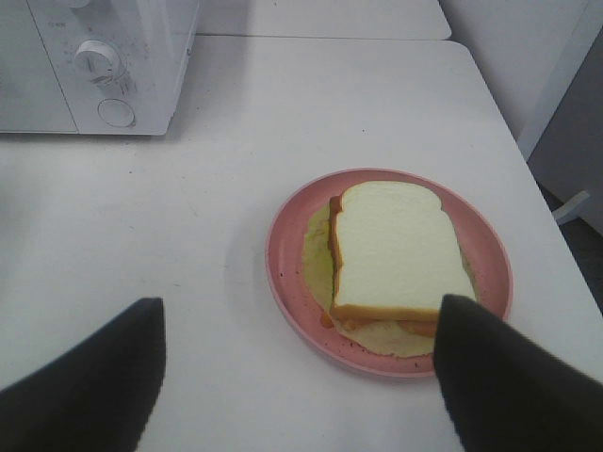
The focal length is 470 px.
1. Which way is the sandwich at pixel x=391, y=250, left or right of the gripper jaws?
right
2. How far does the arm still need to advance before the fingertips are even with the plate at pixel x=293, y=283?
25.6 cm
